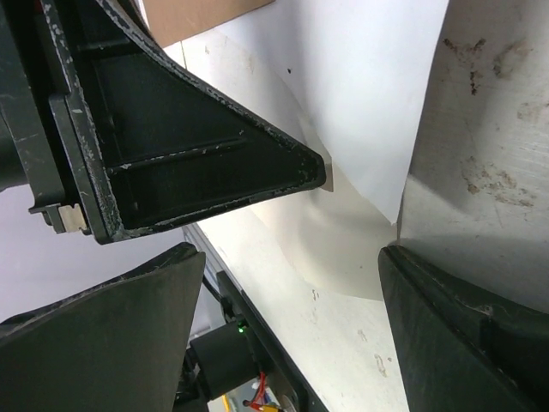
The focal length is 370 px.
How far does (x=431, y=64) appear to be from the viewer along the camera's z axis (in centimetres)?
10.6

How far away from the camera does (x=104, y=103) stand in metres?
0.13

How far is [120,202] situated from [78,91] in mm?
37

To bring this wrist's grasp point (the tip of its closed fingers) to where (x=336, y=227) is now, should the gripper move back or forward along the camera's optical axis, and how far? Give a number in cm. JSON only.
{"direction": "forward", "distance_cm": 3.6}

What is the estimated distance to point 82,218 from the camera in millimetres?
127

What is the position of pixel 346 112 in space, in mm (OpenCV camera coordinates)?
(30, -38, 150)

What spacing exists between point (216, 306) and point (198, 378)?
18.9 cm

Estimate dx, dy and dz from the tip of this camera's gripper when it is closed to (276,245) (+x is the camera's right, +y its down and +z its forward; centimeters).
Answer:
(-0.5, 1.1, 12.4)

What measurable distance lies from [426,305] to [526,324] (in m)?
0.03

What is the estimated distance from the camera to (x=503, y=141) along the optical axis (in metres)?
0.09

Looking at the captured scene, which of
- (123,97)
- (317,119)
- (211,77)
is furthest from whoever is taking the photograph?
(211,77)

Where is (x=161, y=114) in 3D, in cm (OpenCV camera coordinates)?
(-3.9, -3.2, 13.3)

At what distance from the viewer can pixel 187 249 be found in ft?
0.45

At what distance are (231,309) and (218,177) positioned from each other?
0.33 meters

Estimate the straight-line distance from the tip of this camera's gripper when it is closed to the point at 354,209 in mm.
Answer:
37

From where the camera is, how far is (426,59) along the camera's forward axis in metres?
0.11

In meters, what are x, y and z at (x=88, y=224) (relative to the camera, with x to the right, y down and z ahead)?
(-0.062, 0.006, 0.129)

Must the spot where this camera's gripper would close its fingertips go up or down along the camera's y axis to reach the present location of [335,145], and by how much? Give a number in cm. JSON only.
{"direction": "up", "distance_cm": 4.5}

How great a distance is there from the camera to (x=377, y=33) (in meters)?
0.12

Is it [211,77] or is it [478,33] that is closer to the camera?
[478,33]

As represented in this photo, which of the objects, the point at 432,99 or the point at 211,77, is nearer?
the point at 432,99

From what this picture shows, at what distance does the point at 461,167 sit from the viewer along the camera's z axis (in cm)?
10.7

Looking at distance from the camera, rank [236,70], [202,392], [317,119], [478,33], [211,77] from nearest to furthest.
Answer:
[478,33], [317,119], [236,70], [211,77], [202,392]

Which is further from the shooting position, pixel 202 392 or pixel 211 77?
pixel 202 392

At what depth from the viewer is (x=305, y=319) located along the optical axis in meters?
0.27

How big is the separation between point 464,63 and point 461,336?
0.07 metres

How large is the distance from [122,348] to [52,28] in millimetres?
95
